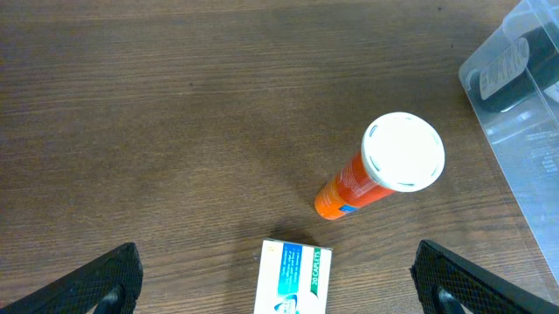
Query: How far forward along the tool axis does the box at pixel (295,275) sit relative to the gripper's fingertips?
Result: Projected onto the approach axis, the distance from the fingertips to the box at pixel (295,275) comes to 7.1 cm.
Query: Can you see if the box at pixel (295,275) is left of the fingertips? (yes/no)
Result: no
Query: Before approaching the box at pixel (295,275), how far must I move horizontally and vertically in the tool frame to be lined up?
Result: To center the box at pixel (295,275) on the tool axis, the gripper moves 1.1 cm right and 8.9 cm down.
